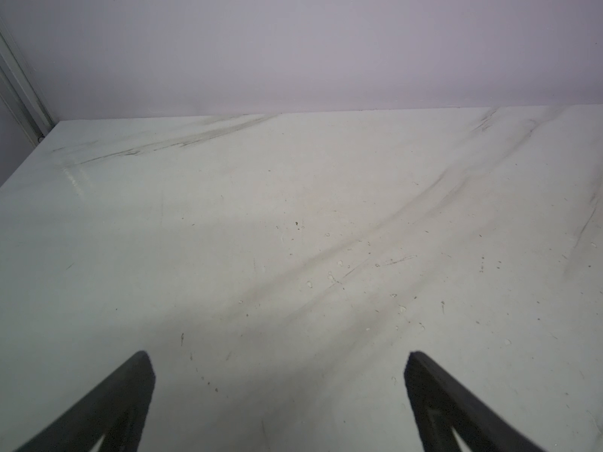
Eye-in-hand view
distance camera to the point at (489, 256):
23.8 centimeters.
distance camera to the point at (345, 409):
15.2 centimeters.
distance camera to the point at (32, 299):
17.4 centimeters.
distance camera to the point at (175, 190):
26.3 centimeters.
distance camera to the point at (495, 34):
41.7 centimeters.
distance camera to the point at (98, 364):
15.3 centimeters.
